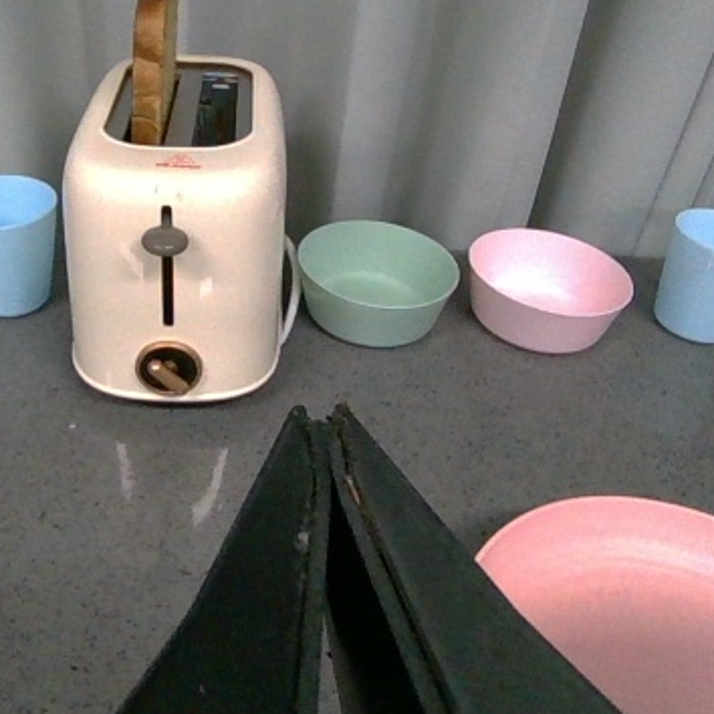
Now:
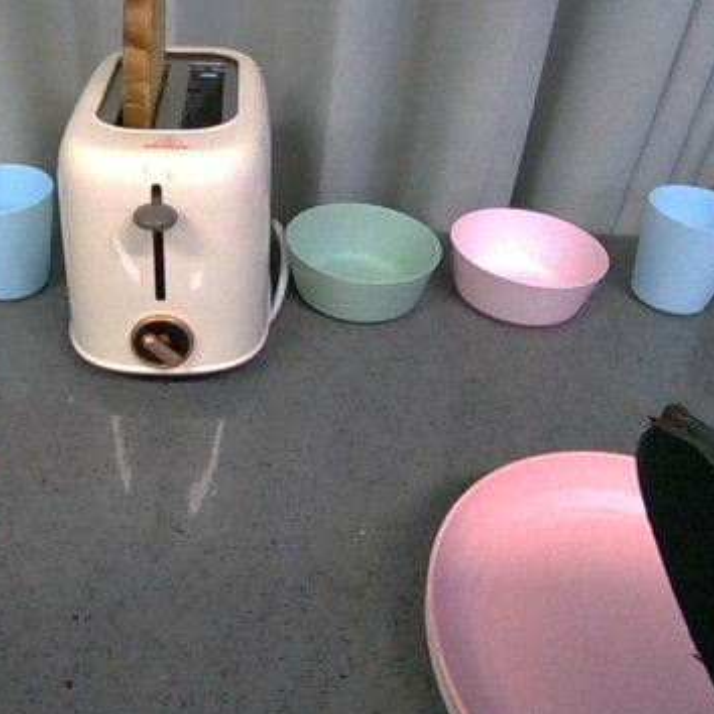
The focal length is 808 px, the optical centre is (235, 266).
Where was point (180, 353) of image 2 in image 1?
[187, 381]
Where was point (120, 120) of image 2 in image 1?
[128, 134]
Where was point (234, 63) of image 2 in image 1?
[248, 75]
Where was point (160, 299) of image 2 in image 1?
[168, 325]
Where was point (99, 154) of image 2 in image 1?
[107, 171]
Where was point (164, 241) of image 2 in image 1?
[173, 265]
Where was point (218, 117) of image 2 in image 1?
[231, 133]
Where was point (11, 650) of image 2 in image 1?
[5, 705]
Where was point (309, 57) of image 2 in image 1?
[325, 68]
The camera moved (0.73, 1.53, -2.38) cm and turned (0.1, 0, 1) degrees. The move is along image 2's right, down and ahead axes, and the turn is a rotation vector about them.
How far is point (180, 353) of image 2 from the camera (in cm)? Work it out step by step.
Same point in image 1: (187, 381)
Lens distortion: small
Corrected for the turn = (187, 381) rotated by (-0.1, 0, -1) degrees = (189, 383)
Parallax in y = 383 - 353 = 30 px
Pixels from centre = 383 - 266 = 117 px
Depth = (focal length * move down - pixels from centre * move ahead) / parallax = (808 * 1.53 - 117 * (-2.38)) / 30 = (1236.24 - (-278.46)) / 30 = 1514.7 / 30 = 50.5 cm
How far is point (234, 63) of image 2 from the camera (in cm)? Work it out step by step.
Same point in image 1: (248, 75)
Lens distortion: small
Corrected for the turn = (248, 75) rotated by (-0.1, 0, -1) degrees = (245, 76)
Parallax in y = 76 - 63 = 13 px
Pixels from centre = 76 - 266 = -190 px
Depth = (focal length * move down - pixels from centre * move ahead) / parallax = (808 * 1.53 - (-190) * (-2.38)) / 13 = (1236.24 - 452.2) / 13 = 784.04 / 13 = 60.3 cm
